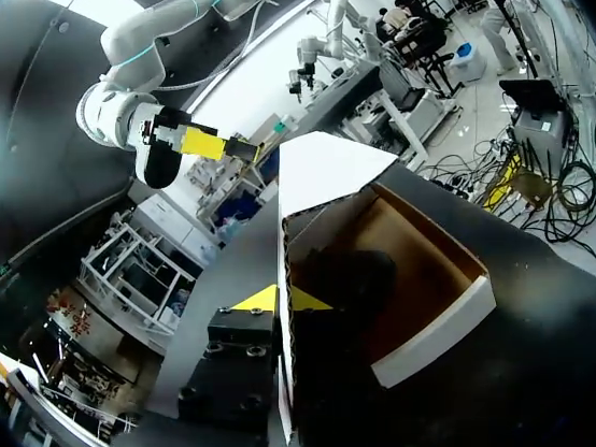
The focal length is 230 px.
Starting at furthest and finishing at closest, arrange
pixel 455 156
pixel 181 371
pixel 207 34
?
1. pixel 207 34
2. pixel 455 156
3. pixel 181 371

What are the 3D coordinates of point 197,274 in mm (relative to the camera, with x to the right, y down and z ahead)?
(-1823, 968, 3810)

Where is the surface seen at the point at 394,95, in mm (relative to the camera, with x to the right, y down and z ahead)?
(829, -1053, 1560)

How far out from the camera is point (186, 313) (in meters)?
0.58

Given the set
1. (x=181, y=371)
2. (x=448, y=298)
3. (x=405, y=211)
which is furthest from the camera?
(x=181, y=371)

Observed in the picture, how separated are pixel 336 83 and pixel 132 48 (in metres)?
4.07

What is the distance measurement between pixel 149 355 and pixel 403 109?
4.71m

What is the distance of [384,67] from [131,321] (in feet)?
13.92

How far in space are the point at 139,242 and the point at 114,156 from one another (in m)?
2.04

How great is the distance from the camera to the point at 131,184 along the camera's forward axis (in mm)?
4215

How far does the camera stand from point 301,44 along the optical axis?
108.2 centimetres

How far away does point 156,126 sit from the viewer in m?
0.19

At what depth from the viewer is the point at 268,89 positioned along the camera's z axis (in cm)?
420.3

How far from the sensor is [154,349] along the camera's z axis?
2476mm

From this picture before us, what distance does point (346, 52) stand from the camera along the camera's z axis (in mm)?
1602

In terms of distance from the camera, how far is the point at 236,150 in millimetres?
253

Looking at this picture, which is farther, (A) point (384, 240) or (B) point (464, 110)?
(B) point (464, 110)

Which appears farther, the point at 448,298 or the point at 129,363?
the point at 129,363

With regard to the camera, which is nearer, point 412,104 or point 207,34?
point 412,104

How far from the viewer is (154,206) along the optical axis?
388.6 centimetres

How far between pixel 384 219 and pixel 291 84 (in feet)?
6.91

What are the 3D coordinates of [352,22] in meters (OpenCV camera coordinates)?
(0.417, -1.397, 1.090)

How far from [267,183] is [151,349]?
381.3 centimetres
